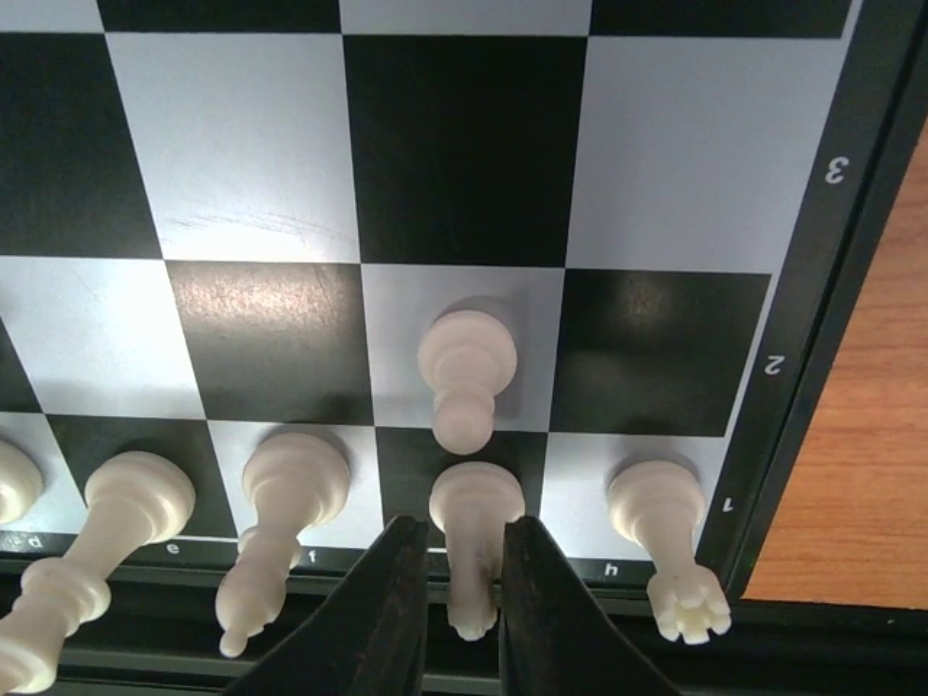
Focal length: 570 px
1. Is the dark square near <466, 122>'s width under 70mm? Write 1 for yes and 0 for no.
1
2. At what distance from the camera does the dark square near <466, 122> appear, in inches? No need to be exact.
3in
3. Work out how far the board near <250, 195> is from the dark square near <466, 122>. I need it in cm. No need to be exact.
3cm
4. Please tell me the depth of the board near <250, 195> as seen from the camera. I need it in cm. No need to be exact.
8cm
